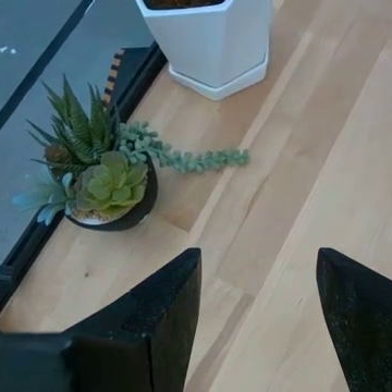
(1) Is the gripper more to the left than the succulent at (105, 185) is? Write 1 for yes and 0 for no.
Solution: 0
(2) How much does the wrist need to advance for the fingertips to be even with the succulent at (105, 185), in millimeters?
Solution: 200 mm
